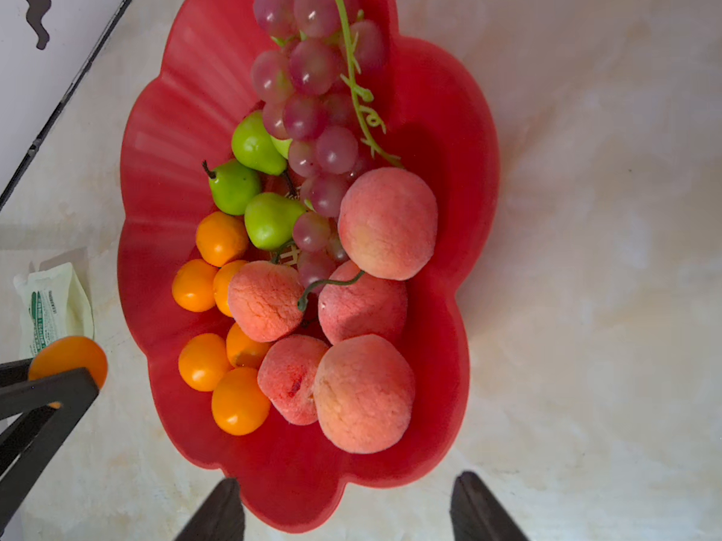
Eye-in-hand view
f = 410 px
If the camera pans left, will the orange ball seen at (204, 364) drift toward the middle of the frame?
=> yes
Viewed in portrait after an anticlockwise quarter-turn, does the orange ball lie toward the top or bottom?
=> bottom
